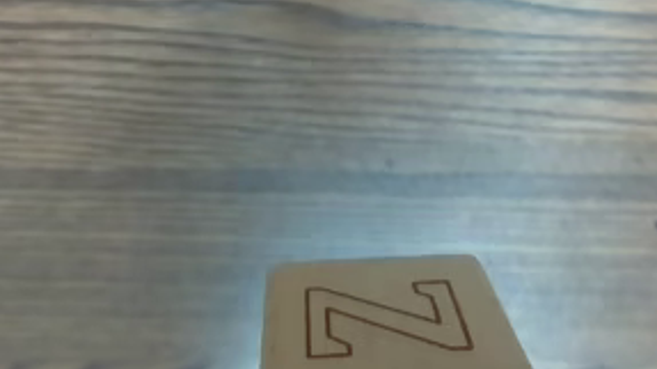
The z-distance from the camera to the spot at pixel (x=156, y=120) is 300 mm.
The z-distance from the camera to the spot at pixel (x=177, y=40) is 289 mm.
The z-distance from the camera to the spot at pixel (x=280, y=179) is 306 mm.
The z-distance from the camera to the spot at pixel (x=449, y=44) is 283 mm.
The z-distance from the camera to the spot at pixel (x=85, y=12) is 288 mm.
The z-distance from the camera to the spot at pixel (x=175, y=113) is 299 mm.
